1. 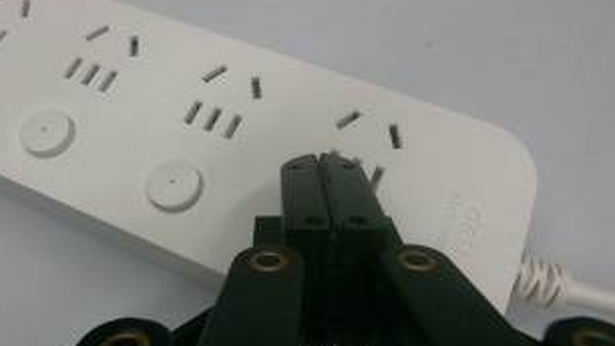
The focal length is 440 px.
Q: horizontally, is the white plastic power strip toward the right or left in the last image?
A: left
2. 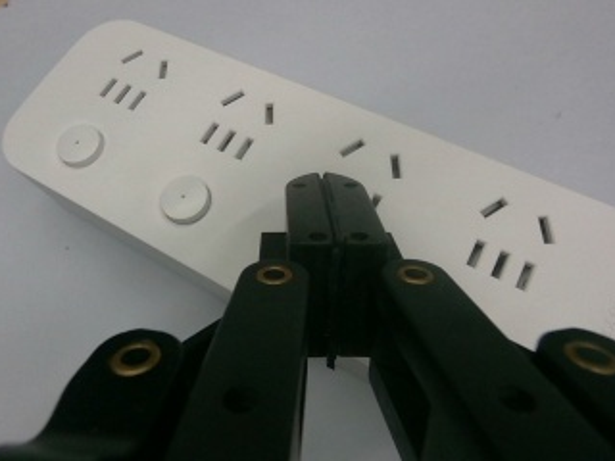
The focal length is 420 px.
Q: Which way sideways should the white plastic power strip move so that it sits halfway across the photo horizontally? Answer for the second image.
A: right
